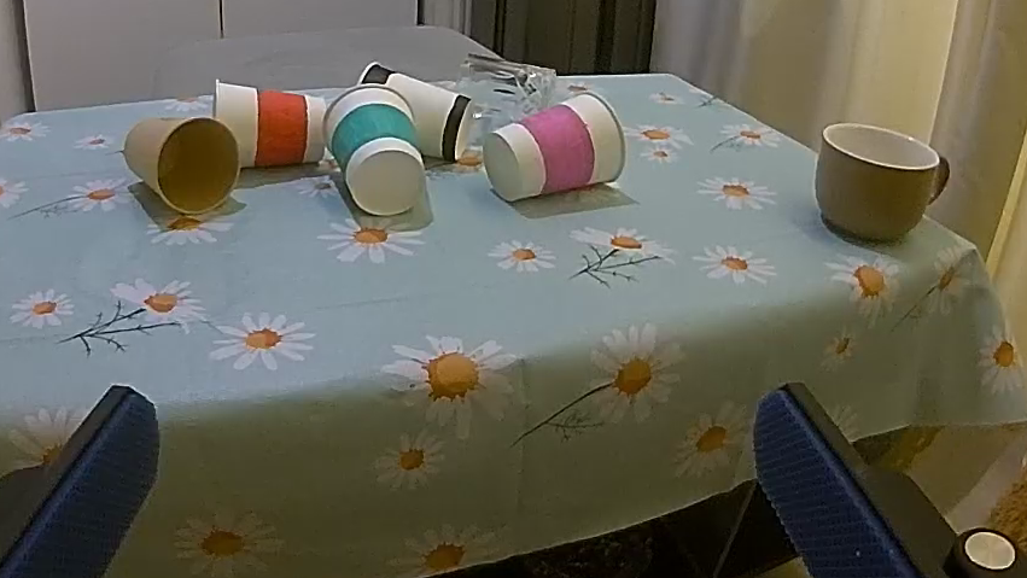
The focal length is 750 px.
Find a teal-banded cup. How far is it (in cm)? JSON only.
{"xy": [373, 133], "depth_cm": 52.7}
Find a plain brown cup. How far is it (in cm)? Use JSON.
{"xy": [876, 181], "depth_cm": 48.4}
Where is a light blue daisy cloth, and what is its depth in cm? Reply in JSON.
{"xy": [473, 378], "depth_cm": 37.2}
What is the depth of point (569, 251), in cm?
49.3
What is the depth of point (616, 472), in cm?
42.3
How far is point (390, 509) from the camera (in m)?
0.379
